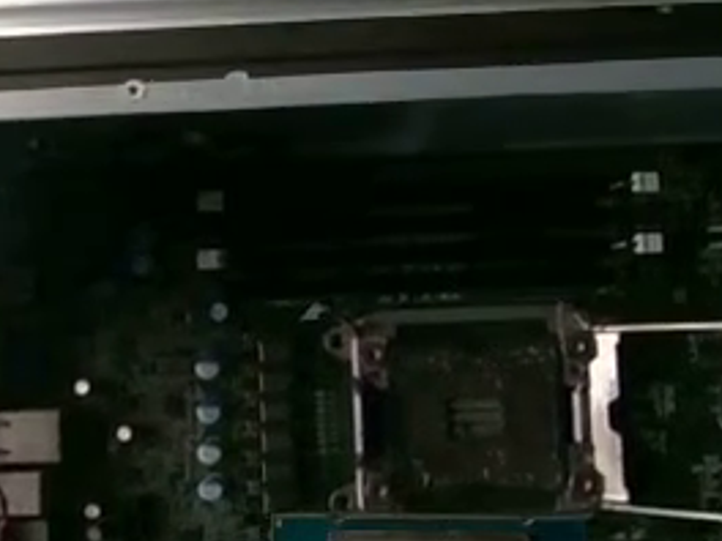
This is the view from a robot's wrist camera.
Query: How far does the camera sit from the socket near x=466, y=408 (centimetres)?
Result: 37.7 centimetres from the camera.
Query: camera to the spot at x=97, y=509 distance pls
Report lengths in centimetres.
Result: About 37.1 centimetres.
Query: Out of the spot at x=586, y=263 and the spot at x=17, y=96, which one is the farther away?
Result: The spot at x=586, y=263, I'd say.
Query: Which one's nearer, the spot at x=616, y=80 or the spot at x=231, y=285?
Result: the spot at x=616, y=80
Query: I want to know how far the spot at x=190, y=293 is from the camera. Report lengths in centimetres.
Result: It's roughly 38.2 centimetres from the lens.
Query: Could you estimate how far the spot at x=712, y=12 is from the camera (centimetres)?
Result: It's roughly 23.2 centimetres from the lens.
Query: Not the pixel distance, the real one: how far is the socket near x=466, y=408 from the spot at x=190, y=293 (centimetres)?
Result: Straight line: 10.4 centimetres.
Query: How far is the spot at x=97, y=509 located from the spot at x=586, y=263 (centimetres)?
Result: About 18.7 centimetres, straight-line.
